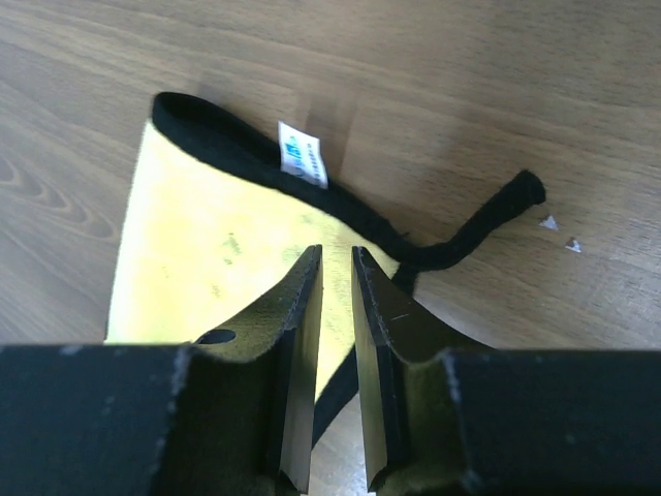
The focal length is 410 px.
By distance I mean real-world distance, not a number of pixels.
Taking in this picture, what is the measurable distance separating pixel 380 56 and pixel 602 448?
162 millimetres

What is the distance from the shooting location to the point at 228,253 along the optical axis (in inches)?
7.62

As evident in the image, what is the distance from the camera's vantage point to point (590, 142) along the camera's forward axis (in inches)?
5.39

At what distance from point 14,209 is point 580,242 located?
0.401m

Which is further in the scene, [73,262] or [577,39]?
[73,262]

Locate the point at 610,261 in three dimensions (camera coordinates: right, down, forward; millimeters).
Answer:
(94, 7, 138)

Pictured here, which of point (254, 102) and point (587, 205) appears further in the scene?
point (254, 102)

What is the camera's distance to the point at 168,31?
0.713 feet

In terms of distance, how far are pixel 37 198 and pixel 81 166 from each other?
0.220ft

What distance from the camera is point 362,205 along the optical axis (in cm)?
16.9

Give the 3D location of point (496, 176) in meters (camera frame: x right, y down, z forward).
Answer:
(0.059, -0.025, 0.151)

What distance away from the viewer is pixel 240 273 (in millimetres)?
193

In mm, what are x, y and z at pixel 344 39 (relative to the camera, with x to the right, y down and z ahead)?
(2, -87, 173)

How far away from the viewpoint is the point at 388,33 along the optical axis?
16.4cm

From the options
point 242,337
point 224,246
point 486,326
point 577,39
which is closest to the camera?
point 242,337

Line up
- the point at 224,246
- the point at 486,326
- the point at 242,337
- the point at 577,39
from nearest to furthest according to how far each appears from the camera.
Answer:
the point at 242,337, the point at 577,39, the point at 486,326, the point at 224,246

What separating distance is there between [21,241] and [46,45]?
0.523 feet

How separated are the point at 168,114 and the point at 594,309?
19.2 cm

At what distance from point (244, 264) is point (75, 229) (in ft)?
0.578

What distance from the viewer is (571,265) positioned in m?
0.144

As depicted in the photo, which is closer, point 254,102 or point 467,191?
point 467,191

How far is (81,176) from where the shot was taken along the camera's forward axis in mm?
276

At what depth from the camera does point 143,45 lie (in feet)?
0.749
